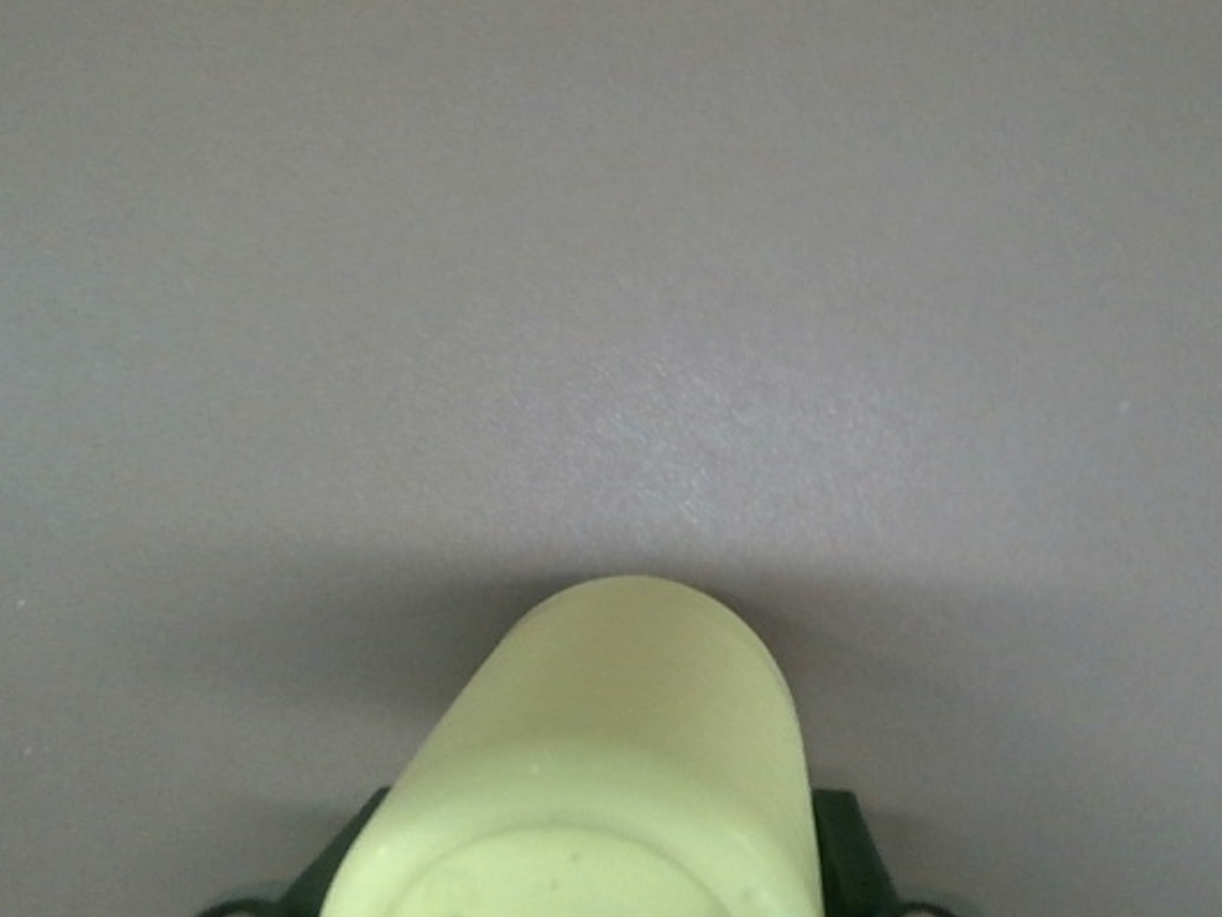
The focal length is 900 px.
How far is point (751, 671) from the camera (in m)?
0.17
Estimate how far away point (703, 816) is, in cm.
10.5
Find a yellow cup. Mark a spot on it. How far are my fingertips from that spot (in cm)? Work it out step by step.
Where the fingertips would meet: at (621, 830), depth ≈ 16.4 cm
Yellow cup: at (585, 871), depth ≈ 10.3 cm
Ahead = object depth − fingertip depth = 10.3 − 16.4 = -6.1 cm
Right of the fingertips ≈ 0.0 cm
Down from the fingertips ≈ -1.7 cm
Straight-line distance = √(ahead² + right² + down²) = √((-6.1)² + 0.0² + (-1.7)²) = 6.3 cm
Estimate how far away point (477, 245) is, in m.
0.18
